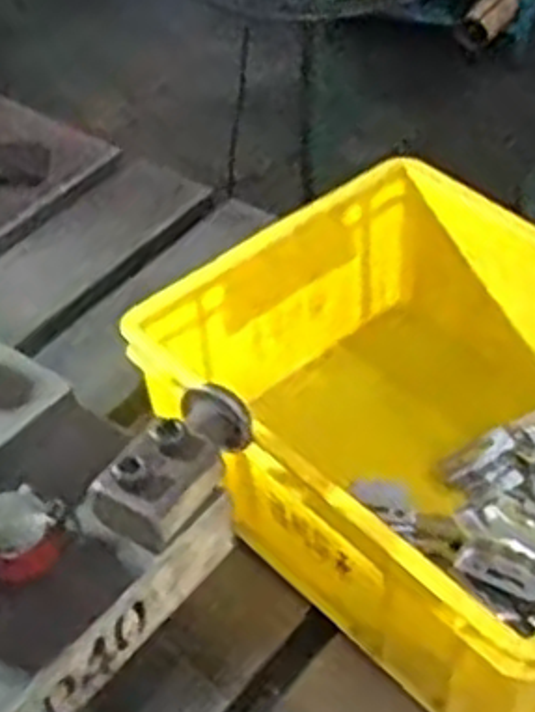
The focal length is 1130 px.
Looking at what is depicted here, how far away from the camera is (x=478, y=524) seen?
2.264ft

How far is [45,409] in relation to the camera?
0.635 m

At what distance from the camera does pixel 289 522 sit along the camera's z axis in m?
0.688

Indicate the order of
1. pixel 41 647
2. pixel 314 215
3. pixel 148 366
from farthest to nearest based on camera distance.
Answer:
1. pixel 314 215
2. pixel 148 366
3. pixel 41 647

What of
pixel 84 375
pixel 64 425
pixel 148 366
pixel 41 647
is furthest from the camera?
pixel 84 375

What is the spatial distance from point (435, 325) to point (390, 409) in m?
0.087

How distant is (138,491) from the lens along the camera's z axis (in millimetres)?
572

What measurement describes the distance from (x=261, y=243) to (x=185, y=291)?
0.211 ft

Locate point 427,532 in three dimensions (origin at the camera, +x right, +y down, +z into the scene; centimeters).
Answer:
(10.2, 11.3, 71.6)

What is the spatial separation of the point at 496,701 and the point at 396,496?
17.0 centimetres

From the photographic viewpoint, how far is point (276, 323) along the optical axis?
0.810m

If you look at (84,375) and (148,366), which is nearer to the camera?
(148,366)

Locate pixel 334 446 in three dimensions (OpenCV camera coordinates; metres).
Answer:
(0.050, 0.068, 0.840)

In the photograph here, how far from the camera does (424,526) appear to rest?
0.722 m

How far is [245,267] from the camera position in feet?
2.498

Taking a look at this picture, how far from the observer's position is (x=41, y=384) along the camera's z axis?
25.49 inches

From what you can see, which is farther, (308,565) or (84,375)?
(84,375)

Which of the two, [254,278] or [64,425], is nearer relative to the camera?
[64,425]

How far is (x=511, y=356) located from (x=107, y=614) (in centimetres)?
41.9

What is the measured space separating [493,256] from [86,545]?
35.5cm

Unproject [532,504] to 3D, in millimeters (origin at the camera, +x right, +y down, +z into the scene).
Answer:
(172, 97, 733)

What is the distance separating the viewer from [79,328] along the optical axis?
0.941m

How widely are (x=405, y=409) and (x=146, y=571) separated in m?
0.314
